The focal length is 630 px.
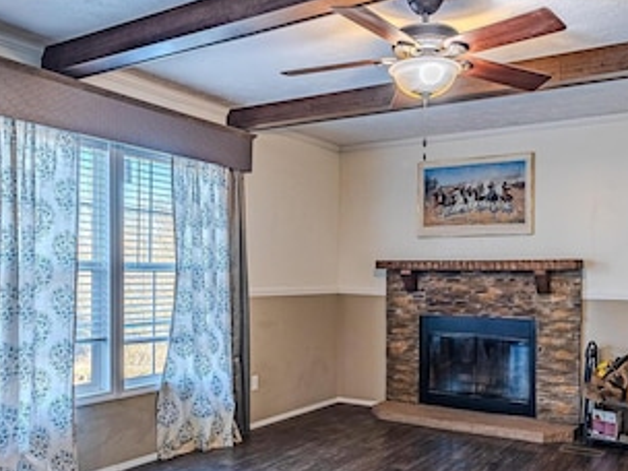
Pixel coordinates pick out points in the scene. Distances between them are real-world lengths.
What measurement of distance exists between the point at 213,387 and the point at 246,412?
42cm

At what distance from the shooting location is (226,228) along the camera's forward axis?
4.91 meters

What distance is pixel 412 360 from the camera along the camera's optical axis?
585cm

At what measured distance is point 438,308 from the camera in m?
5.72

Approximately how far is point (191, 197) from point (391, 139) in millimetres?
2218

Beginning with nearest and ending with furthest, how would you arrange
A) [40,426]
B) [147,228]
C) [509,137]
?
[40,426] < [147,228] < [509,137]

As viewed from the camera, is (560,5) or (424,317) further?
(424,317)

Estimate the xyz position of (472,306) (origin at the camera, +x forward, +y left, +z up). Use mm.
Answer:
(5518, -1416, -639)

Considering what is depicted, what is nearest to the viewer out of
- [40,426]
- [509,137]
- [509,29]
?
[509,29]

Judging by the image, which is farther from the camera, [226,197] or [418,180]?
[418,180]

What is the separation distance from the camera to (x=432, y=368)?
577 cm

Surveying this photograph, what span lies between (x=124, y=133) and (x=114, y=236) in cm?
67

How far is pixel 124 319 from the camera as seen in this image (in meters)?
4.31

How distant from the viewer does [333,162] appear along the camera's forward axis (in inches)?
251

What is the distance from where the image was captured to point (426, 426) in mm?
5231

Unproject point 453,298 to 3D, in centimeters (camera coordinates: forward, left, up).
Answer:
(564, -127, -58)

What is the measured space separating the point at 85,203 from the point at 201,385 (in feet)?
4.95

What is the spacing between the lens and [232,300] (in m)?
4.93

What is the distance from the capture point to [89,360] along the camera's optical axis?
13.6 ft

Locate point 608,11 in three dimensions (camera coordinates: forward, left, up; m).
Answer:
(3.06, -1.45, 1.09)

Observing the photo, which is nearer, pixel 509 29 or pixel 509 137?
pixel 509 29

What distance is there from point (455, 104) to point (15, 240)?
2875 millimetres

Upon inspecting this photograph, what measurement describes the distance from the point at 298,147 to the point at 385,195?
37.7 inches
